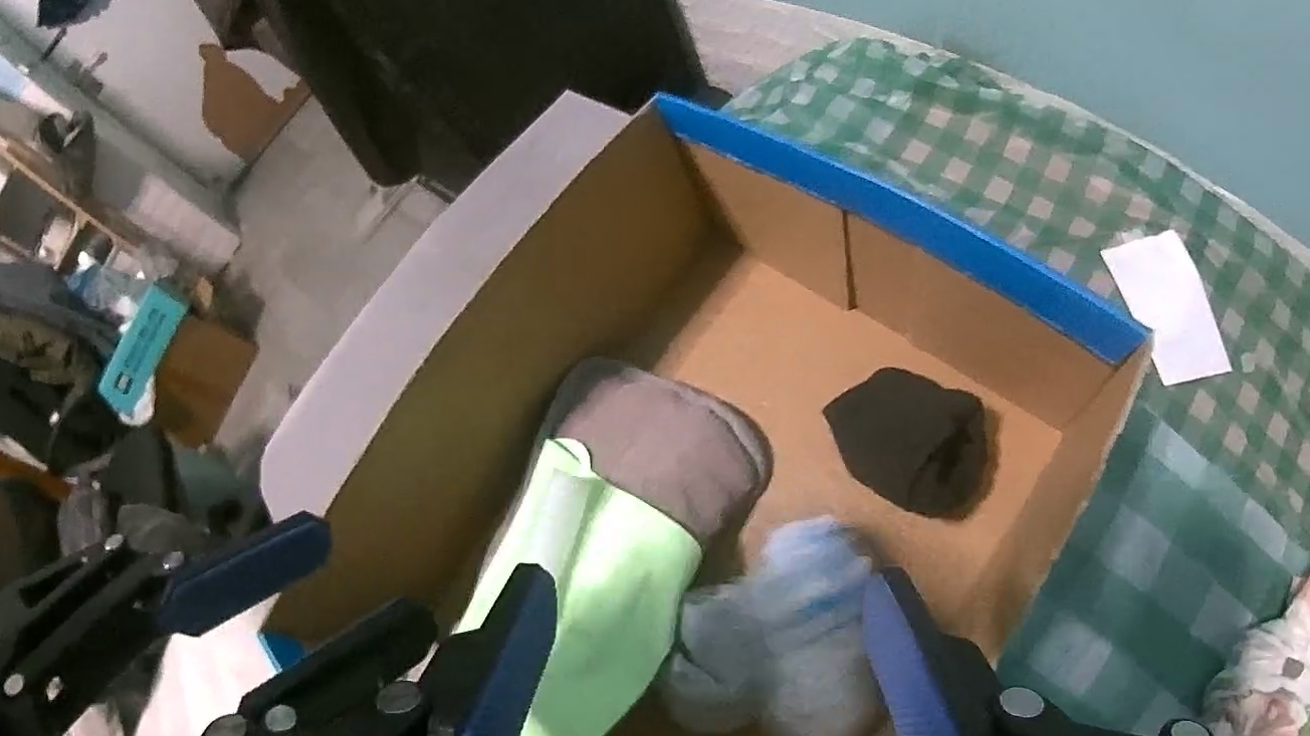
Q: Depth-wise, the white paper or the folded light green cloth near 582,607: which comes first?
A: folded light green cloth
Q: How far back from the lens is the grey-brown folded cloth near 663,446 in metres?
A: 0.28
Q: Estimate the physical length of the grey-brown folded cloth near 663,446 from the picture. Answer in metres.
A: 0.11
